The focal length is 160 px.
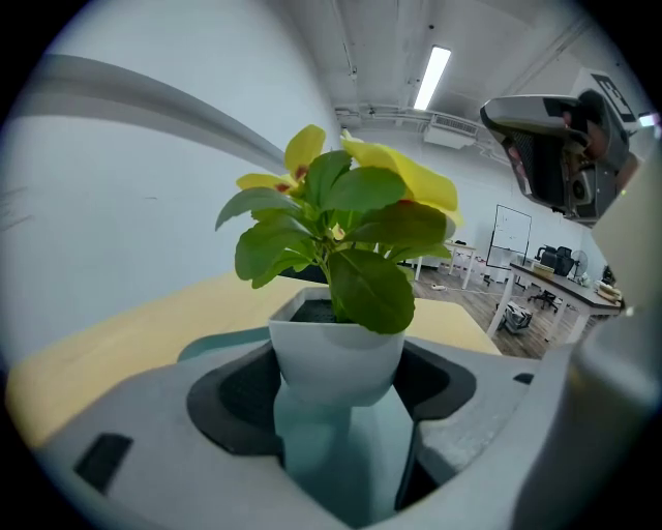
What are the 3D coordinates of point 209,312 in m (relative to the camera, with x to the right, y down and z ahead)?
(-0.231, 0.091, 0.240)

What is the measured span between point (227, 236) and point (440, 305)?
4.151 feet

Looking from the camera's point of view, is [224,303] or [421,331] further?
[224,303]

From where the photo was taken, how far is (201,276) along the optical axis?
836mm

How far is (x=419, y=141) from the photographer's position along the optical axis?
2.73 meters

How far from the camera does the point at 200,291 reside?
30.0cm

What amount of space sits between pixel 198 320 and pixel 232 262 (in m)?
1.04

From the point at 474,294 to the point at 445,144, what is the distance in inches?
124.00

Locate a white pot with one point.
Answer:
(336, 356)

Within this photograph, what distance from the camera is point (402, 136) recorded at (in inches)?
109.34

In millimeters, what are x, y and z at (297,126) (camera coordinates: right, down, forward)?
(-377, -1438, 1317)

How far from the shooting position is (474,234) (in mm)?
3006

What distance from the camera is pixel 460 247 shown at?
2.27 metres

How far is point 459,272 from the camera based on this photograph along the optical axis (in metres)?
2.98

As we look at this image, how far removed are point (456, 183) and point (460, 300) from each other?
2717mm

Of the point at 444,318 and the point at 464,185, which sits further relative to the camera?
the point at 464,185

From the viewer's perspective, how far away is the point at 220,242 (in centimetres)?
96.0

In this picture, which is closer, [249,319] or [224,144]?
[249,319]

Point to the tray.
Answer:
[340, 455]
